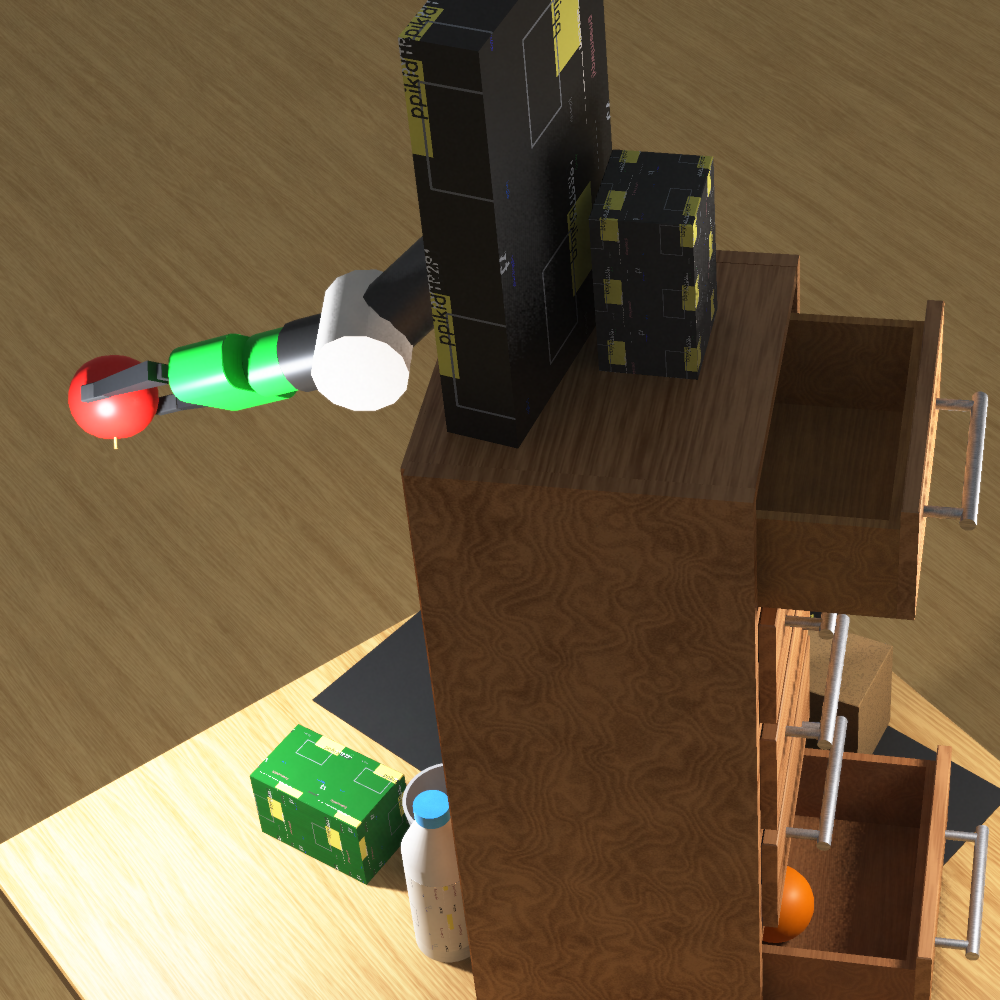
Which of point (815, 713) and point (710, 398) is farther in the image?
point (815, 713)

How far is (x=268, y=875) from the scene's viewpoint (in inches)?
86.24

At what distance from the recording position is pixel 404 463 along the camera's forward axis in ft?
5.46

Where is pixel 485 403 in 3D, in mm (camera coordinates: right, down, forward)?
(-10, -64, 1649)

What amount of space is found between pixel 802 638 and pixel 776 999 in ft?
0.97

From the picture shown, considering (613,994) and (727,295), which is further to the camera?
(613,994)

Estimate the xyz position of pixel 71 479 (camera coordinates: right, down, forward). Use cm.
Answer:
(-64.0, -3.1, 374.3)

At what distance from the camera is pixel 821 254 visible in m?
4.00

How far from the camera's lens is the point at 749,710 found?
1745 mm

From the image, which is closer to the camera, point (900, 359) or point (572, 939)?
point (900, 359)

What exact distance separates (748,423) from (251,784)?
708 millimetres

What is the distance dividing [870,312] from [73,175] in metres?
1.41

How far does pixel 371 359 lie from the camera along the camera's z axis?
6.572ft

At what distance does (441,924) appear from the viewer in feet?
6.80

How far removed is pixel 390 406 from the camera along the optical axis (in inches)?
149.90

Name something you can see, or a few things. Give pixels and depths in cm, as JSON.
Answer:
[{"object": "box", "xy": [507, 196], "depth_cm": 154.6}]

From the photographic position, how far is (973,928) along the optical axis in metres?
2.00

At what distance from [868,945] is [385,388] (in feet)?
1.99
